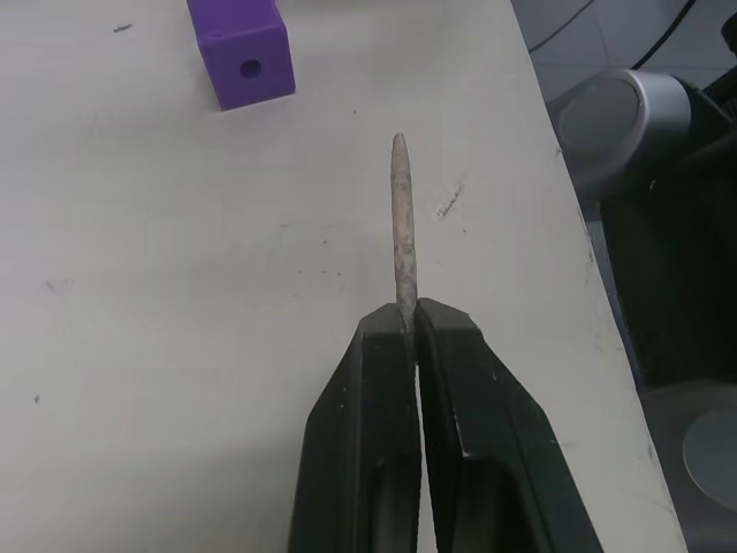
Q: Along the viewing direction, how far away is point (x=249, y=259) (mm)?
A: Approximately 140 mm.
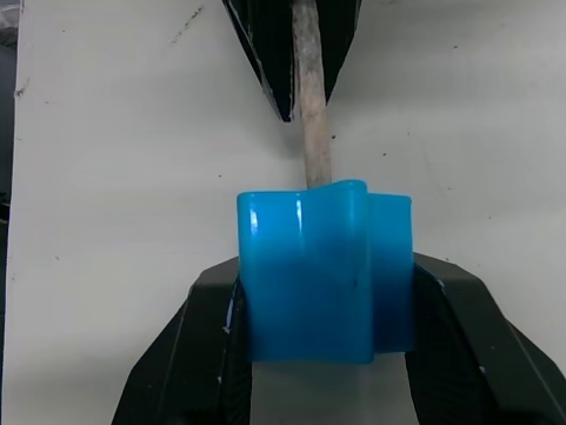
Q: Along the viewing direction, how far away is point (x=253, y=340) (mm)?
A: Approximately 79 mm.
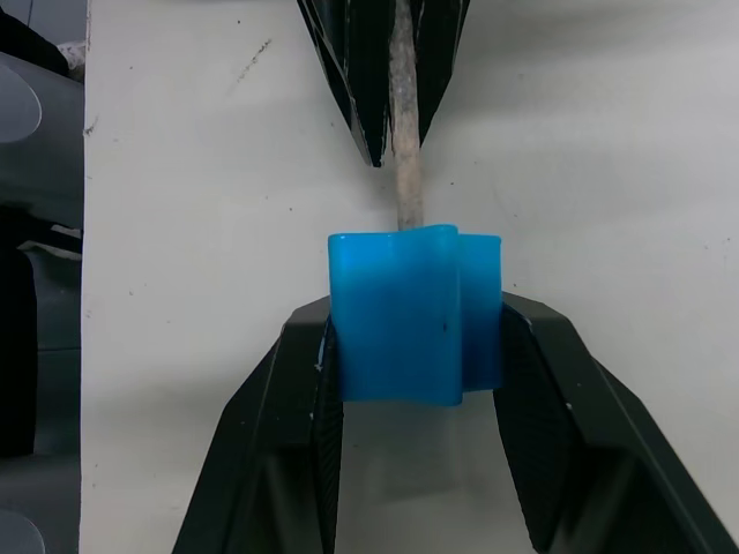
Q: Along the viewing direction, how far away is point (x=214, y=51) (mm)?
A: Approximately 119 mm.
